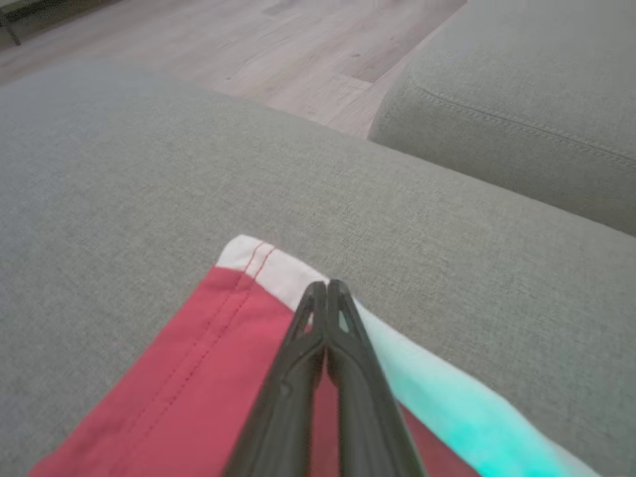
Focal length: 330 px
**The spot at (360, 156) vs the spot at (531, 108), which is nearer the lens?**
Should be the spot at (360, 156).

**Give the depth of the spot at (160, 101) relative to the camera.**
0.305 metres or so.

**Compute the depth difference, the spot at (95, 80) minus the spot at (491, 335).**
Looks like 0.205 metres.

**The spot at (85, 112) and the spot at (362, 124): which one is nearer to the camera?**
the spot at (85, 112)

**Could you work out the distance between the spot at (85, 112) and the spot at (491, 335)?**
Approximately 0.358 metres.

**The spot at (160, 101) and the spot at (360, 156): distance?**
I get 0.195 metres.

